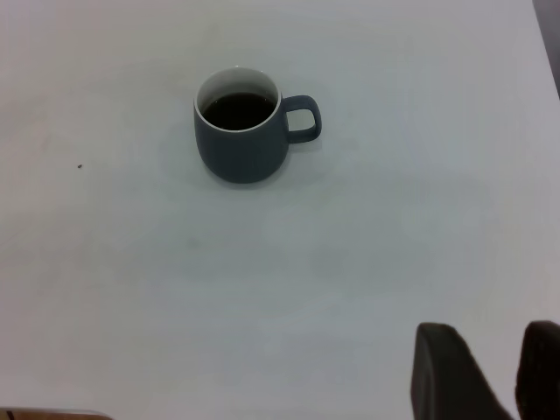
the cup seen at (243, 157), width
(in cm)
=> About 11 centimetres.
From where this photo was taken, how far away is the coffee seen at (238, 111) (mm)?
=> About 543 millimetres.
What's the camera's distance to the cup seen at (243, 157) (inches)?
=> About 20 inches.
